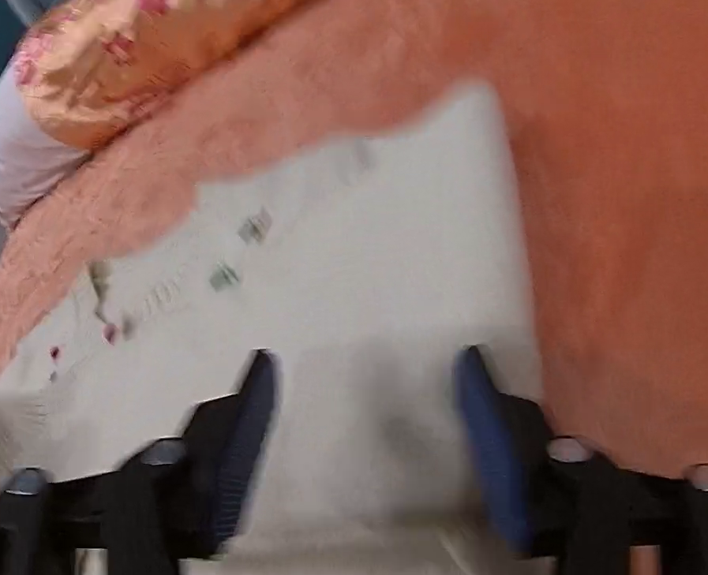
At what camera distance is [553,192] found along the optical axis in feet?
0.569

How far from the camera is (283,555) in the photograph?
145 mm

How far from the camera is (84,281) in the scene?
366 mm

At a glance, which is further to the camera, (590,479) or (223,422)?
(223,422)

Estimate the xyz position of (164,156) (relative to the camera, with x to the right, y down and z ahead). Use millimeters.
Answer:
(-204, -136, 480)

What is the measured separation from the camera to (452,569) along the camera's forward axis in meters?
0.116

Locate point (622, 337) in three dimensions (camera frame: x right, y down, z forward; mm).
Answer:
(79, 17, 129)

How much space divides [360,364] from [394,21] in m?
0.309

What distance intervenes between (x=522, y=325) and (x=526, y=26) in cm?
20.5

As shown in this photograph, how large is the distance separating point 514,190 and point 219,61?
1.904 ft

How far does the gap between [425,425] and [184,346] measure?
14.8 centimetres

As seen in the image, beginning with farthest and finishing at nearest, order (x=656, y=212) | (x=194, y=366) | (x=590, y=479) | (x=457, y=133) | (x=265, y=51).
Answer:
(x=265, y=51) → (x=194, y=366) → (x=457, y=133) → (x=656, y=212) → (x=590, y=479)

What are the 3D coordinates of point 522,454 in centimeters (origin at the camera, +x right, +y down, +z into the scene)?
(3.0, 3.1, 8.0)

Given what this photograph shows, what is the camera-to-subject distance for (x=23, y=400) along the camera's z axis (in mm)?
331

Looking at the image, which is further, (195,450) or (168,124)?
(168,124)

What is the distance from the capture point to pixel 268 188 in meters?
0.272

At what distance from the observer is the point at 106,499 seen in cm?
6.8

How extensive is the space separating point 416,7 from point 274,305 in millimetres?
284

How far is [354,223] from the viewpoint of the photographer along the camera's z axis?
0.209 m

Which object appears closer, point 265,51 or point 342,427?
point 342,427

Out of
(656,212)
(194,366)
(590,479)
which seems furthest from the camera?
(194,366)

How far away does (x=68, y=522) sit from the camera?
0.068m

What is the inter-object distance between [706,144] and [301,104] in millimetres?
284
